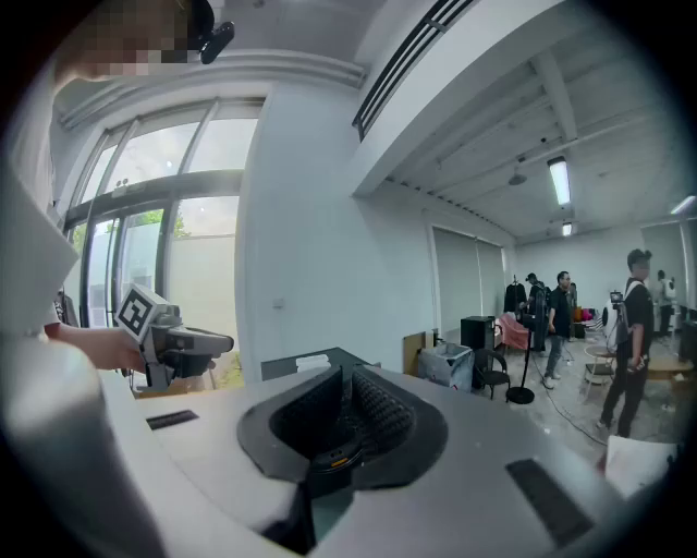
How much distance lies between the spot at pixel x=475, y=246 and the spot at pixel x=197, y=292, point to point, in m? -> 4.95
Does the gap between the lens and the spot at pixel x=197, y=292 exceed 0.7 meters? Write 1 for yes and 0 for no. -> 1
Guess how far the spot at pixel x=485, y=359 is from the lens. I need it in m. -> 1.77
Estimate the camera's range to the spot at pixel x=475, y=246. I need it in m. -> 3.14
